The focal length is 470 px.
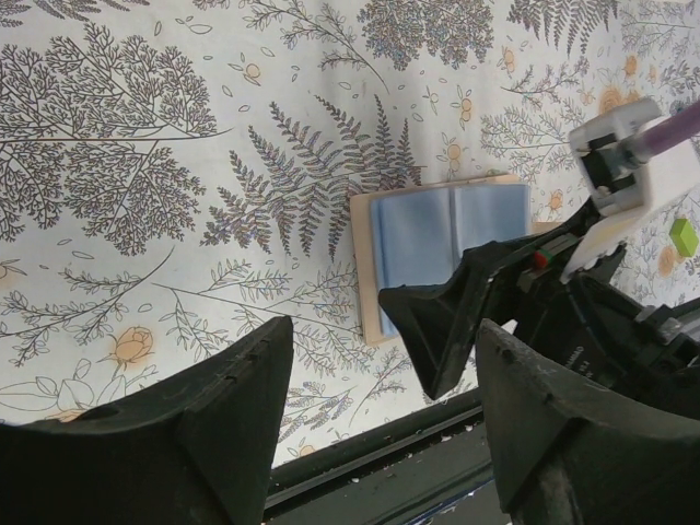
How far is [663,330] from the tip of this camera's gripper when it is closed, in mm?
142

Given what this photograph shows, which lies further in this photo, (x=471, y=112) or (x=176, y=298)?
(x=471, y=112)

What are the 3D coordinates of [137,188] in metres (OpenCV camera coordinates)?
(-0.106, -0.037, 0.244)

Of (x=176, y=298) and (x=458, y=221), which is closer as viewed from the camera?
(x=176, y=298)

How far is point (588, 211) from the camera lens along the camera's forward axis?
25.2cm

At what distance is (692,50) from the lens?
510mm

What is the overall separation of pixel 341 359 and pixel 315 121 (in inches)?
6.09

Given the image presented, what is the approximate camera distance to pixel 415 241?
32.8cm

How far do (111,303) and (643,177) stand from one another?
25.2cm

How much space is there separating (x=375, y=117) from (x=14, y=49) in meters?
0.187

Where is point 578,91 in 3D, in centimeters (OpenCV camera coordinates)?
(20.8, -15.6, 41.2)

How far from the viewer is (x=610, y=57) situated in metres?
0.431

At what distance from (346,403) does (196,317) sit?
0.121m

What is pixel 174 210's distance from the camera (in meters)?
0.255

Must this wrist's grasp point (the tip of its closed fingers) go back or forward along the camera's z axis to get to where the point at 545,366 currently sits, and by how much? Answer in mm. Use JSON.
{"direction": "back", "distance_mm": 51}

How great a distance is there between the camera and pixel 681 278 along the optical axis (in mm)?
571

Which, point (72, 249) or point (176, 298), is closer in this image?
point (72, 249)

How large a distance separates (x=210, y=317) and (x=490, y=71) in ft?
0.890

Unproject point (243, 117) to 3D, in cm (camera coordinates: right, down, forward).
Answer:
(-5.8, -8.0, 26.6)

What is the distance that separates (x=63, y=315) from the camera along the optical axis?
23.6 centimetres

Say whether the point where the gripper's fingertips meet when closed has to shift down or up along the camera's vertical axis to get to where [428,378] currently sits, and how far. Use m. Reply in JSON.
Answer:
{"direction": "down", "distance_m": 0.047}

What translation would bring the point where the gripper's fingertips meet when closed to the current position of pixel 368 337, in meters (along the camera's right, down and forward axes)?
(0.003, 0.031, 0.174)

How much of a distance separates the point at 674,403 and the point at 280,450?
9.28 inches

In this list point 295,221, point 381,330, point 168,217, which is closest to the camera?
point 168,217

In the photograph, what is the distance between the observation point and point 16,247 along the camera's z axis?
0.223 meters

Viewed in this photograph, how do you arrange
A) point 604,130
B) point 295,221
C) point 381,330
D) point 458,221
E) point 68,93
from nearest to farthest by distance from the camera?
point 604,130 < point 68,93 < point 295,221 < point 381,330 < point 458,221

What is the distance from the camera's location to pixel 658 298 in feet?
1.793
